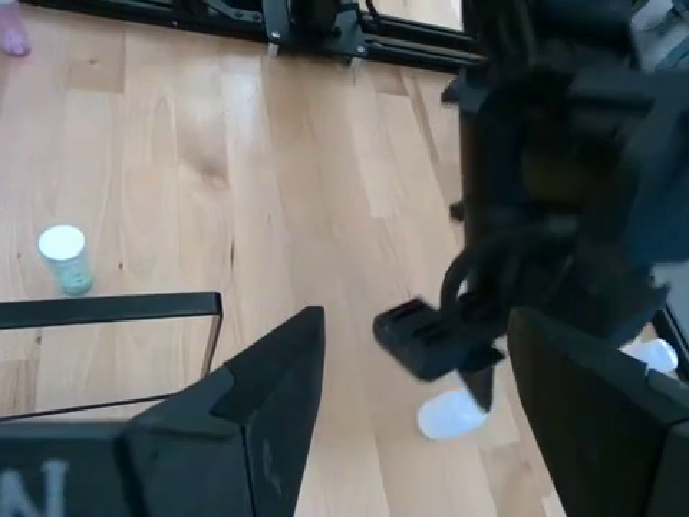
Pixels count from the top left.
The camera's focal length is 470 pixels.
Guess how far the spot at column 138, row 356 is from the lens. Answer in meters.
About 0.354 meters
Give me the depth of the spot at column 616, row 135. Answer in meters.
About 0.169 meters
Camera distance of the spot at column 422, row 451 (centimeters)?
About 38.5 centimeters
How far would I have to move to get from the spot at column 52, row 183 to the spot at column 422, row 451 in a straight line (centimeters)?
About 38.3 centimeters
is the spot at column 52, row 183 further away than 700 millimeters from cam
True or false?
False
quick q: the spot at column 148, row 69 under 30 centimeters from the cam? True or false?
False
